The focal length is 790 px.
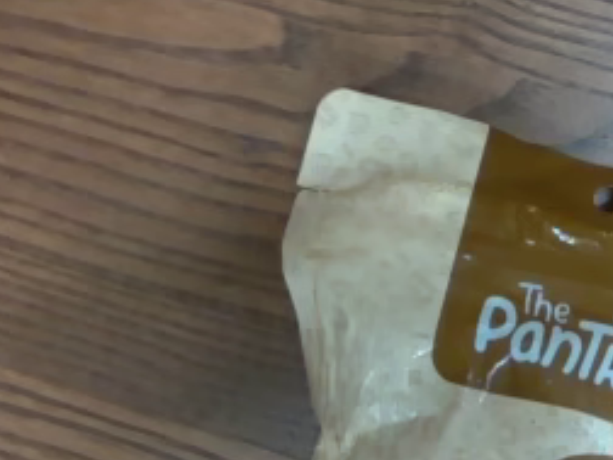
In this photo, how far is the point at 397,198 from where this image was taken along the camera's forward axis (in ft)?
0.63

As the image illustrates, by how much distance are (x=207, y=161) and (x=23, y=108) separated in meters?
0.06

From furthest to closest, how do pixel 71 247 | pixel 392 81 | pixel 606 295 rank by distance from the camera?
pixel 71 247 > pixel 392 81 > pixel 606 295

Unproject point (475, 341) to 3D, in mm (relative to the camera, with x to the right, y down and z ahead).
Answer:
(39, 25, 176)

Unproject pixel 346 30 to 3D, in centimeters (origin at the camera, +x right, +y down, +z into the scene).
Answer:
(1.2, -5.4, 21.7)

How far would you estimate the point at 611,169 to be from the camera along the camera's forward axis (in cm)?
19.5

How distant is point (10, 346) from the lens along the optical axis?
0.829 ft

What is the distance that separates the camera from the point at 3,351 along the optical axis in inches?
9.98

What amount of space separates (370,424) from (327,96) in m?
0.08

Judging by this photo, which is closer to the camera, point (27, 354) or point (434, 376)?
point (434, 376)

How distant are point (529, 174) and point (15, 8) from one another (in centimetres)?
15.5

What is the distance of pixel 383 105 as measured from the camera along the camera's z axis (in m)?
0.20

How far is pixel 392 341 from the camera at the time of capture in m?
0.18

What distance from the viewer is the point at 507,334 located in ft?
0.58

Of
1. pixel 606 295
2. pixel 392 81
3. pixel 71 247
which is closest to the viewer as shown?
pixel 606 295

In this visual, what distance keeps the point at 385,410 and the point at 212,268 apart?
2.95 inches

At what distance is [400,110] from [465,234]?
0.04 m

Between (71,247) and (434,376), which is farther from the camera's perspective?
(71,247)

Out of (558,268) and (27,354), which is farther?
(27,354)

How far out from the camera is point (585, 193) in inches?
7.44

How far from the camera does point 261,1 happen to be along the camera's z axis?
22.2cm

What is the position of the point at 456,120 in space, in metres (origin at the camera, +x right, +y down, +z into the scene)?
(0.038, -0.028, 0.197)

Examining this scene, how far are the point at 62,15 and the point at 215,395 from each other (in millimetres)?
118
